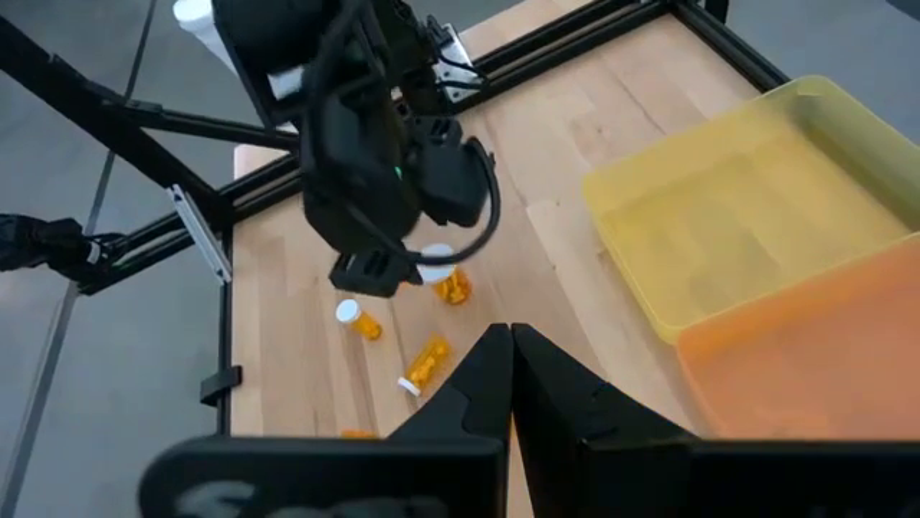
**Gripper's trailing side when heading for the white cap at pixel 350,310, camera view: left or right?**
Right.

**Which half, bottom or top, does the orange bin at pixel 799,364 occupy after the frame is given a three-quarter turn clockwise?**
Top.

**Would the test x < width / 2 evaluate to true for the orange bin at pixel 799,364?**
No.

